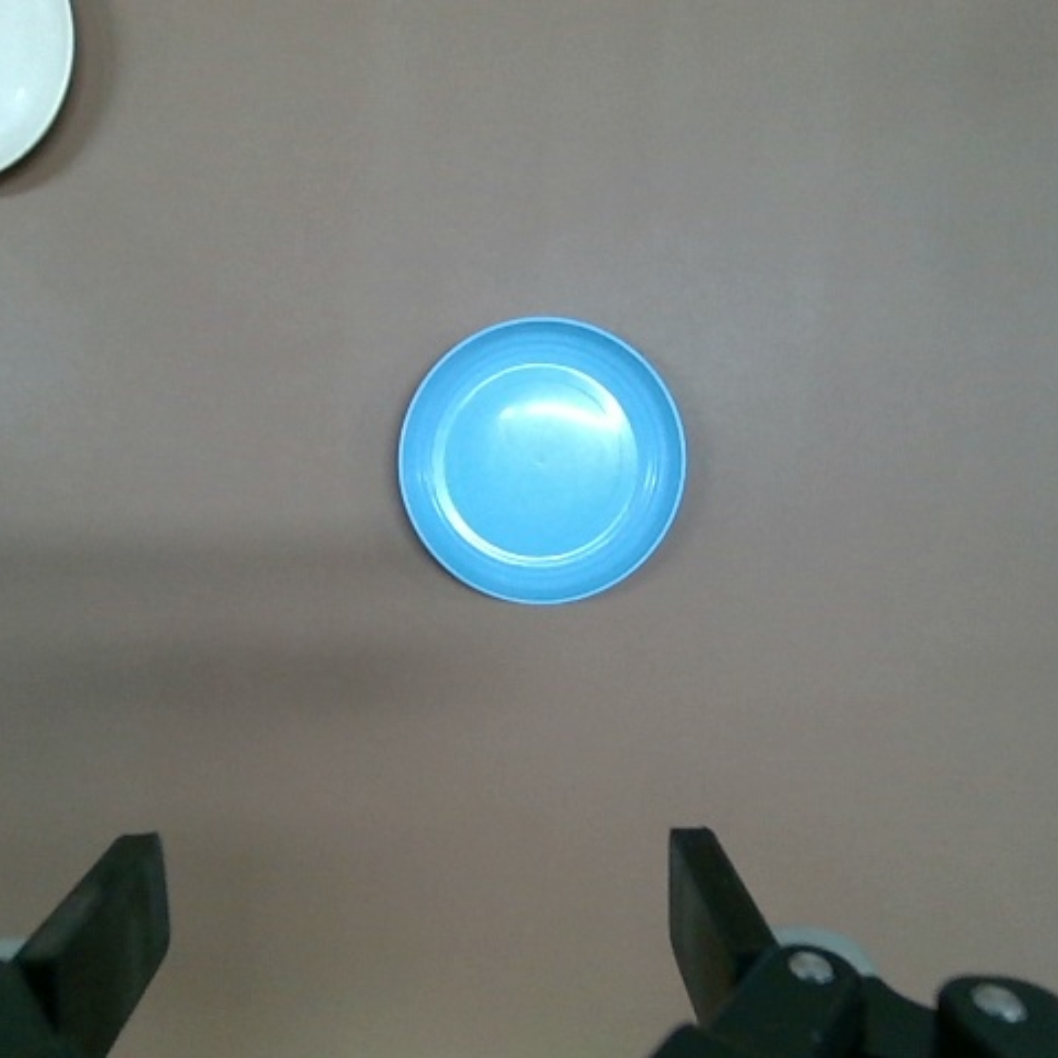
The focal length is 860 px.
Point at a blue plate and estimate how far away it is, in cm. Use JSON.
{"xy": [543, 446], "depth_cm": 60.3}
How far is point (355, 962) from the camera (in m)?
0.65
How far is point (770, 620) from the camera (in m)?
0.62
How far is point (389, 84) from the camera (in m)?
0.58
